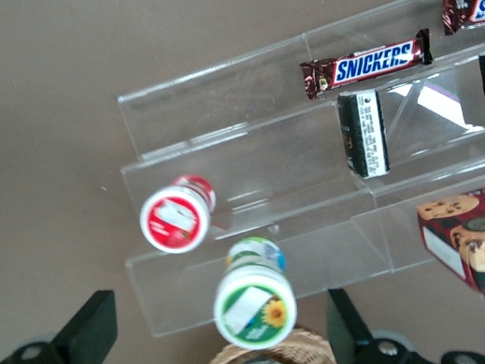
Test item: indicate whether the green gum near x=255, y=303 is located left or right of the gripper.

It's right for the green gum near x=255, y=303.

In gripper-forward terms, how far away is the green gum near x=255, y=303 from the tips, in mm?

Approx. 79 mm.

